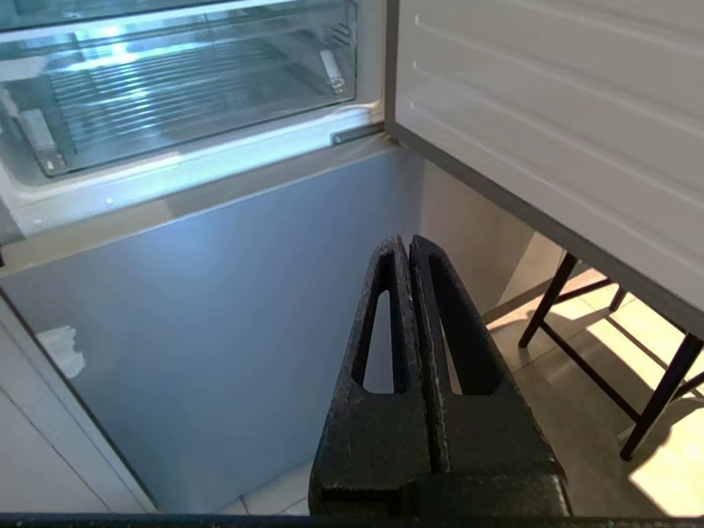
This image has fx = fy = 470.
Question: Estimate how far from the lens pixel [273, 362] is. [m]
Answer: The depth is 0.868 meters.

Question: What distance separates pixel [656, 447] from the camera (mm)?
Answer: 1128 millimeters from the camera.

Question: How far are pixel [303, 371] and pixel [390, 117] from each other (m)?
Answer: ~0.503 meters

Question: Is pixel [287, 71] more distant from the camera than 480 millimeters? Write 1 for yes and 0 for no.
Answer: 1

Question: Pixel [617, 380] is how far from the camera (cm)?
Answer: Around 126.1 centimeters.

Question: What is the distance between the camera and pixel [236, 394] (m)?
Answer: 0.863 meters from the camera.

